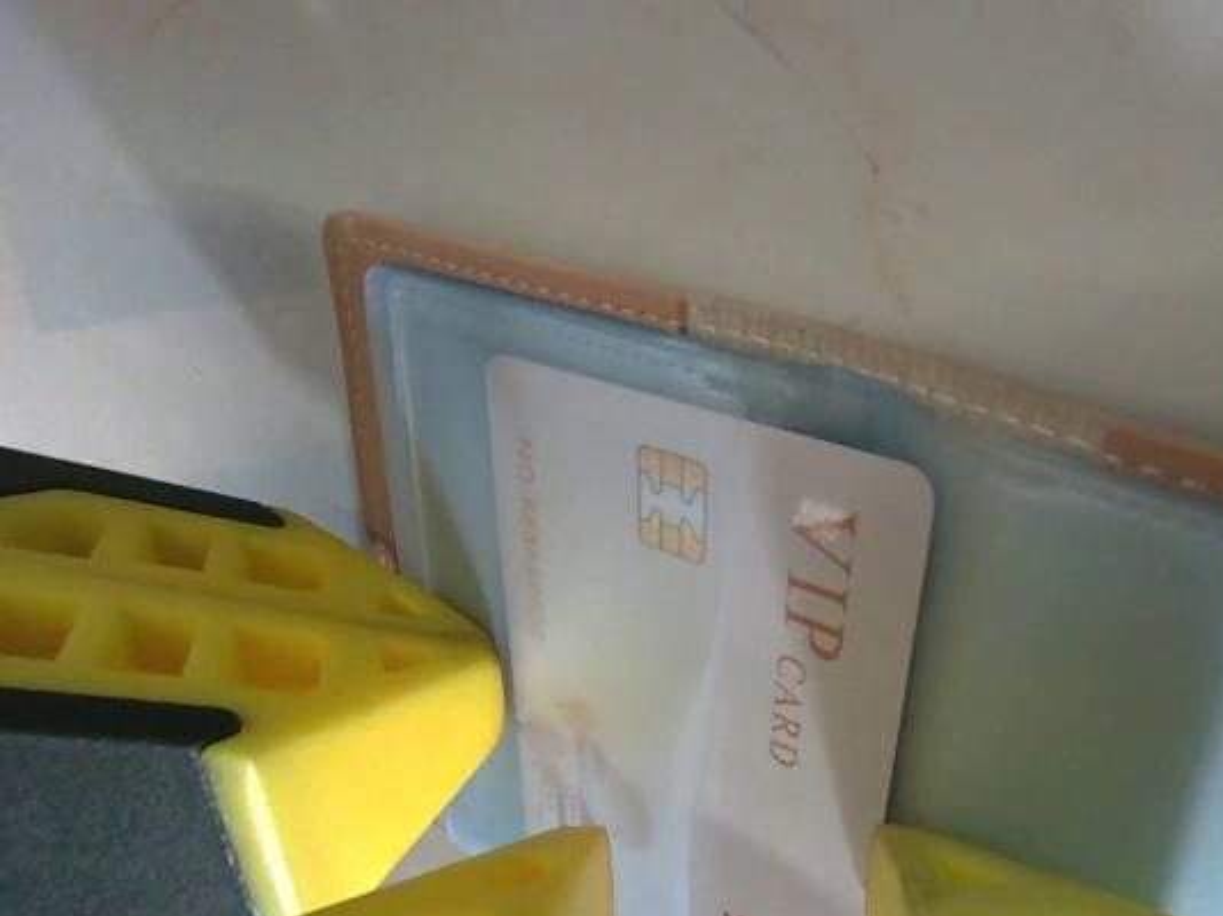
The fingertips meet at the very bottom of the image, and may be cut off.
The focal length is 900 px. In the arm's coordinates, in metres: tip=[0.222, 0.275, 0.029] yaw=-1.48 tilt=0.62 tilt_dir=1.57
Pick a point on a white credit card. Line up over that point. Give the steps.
White credit card: at (688, 665)
Where the gripper would land: (786, 825)
Offset right in the picture ≈ -0.014 m
Offset up in the picture ≈ 0.016 m
Picture right, in the arm's axes = (cos(yaw), sin(yaw)) = (cos(-1.48), sin(-1.48)) = (0.091, -0.996)
Picture up, in the arm's axes = (-sin(yaw), cos(yaw)) = (0.996, 0.091)
Move = offset right × picture right + offset up × picture up = -0.014 × (0.091, -0.996) + 0.016 × (0.996, 0.091) = (0.015, 0.015) m
New position = tip + move = (0.222, 0.275) + (0.015, 0.015) = (0.237, 0.290) m
Length of the move = √(0.015² + 0.015²) = 0.021 m
Already lined up (within 0.02 m)? 0.021 ≥ 0.02, so no
